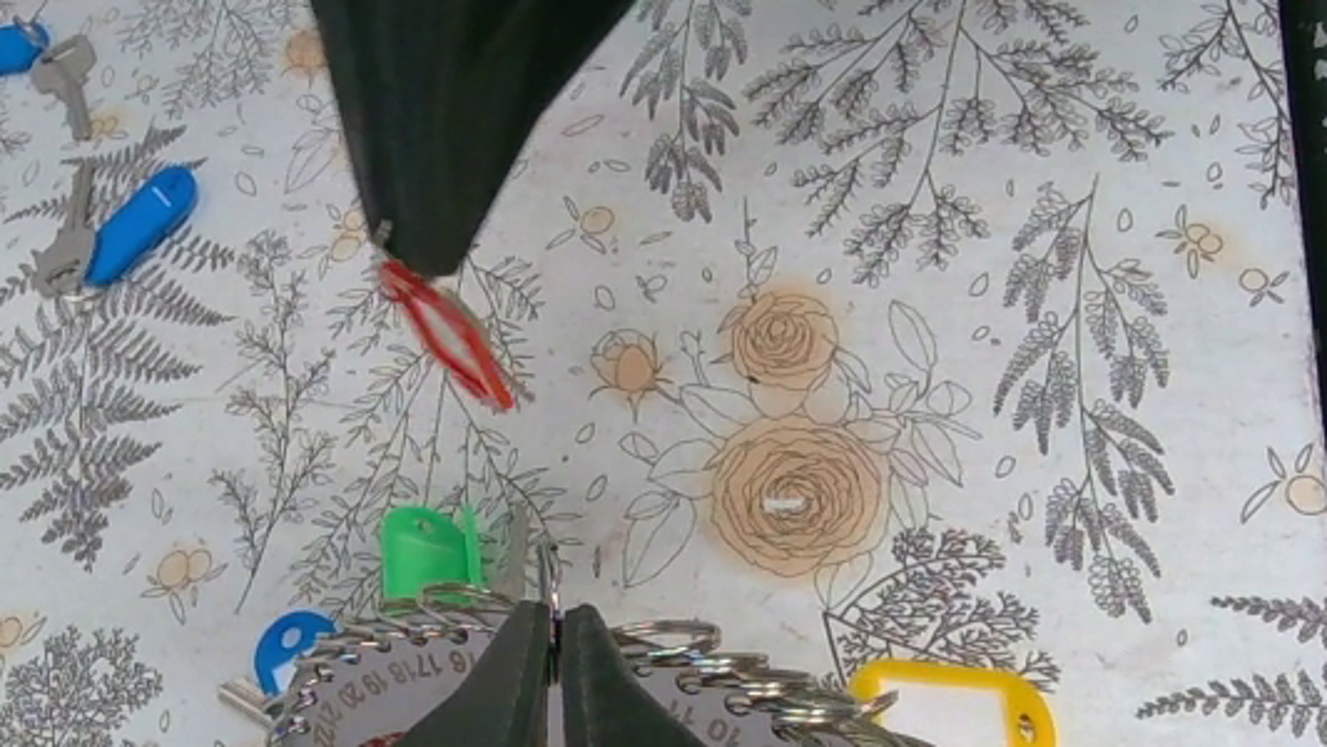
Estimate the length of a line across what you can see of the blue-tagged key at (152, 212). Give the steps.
Actual span ≈ 4.4 cm
Opposite edges: (88, 270), (192, 177)
Span in the image = √((192 - 88)² + (270 - 177)²) = 140 px
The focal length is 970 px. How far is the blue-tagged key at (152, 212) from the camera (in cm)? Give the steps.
Distance from the camera = focal length × actual span / span in the image = 970 × 4.4 / 140 = 30.5 cm
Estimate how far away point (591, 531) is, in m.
0.23
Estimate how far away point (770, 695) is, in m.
0.14
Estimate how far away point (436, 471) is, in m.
0.25
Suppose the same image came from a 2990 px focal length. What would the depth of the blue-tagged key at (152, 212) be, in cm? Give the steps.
Distance from the camera = focal length × actual span / span in the image = 2990 × 4.4 / 140 = 94.0 cm
